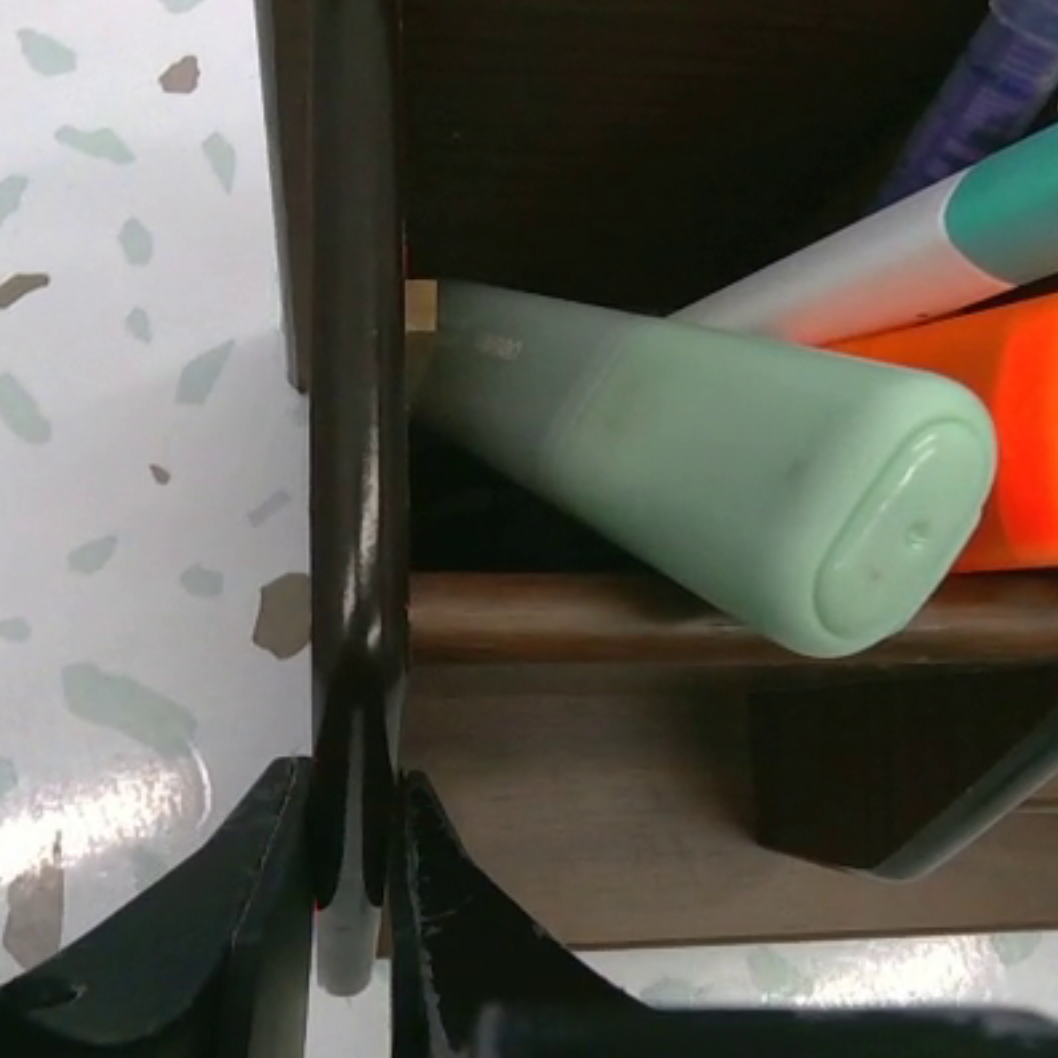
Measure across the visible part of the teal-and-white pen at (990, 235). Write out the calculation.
True size ≈ 1.2 cm
Edge pixels: (960, 174), (1015, 286)
Apparent size = √((1015 − 960)² + (286 − 174)²) = 125 px
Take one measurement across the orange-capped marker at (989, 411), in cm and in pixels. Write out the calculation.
True size ≈ 2.5 cm
Edge pixels: (968, 315), (1025, 567)
Apparent size = √((1025 − 968)² + (567 − 315)²) = 258 px
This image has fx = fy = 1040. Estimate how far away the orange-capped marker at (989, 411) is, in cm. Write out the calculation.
Distance = focal length × true size ÷ apparent size = 1040 × 2.5 ÷ 258 = 10.1 cm
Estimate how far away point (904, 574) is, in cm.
8.4
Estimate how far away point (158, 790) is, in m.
0.22
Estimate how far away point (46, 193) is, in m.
0.24
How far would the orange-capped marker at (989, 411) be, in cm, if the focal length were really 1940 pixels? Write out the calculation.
Distance = focal length × true size ÷ apparent size = 1940 × 2.5 ÷ 258 = 18.8 cm
